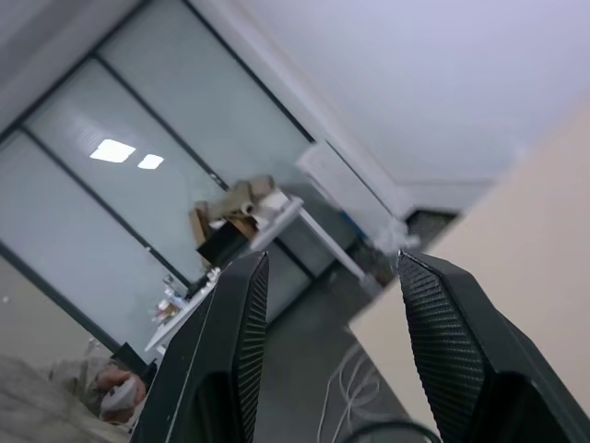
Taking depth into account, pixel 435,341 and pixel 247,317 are 4 centimetres apart.
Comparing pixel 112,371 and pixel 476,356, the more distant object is pixel 112,371.
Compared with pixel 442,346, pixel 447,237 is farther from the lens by 50 centimetres.
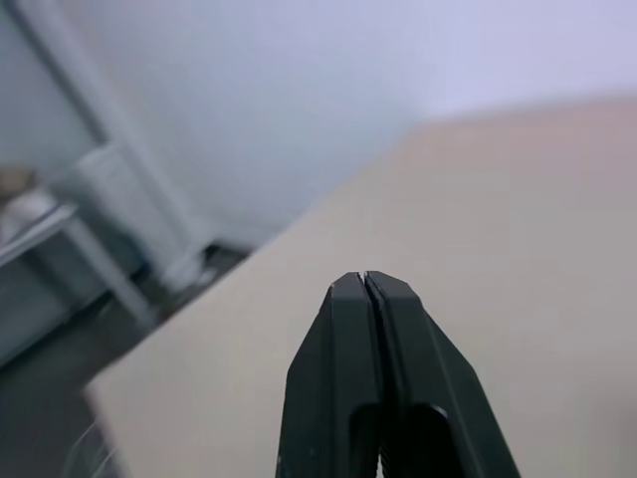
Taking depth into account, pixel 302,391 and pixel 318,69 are 91 centimetres apart.
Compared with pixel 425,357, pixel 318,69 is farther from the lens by 81 centimetres.
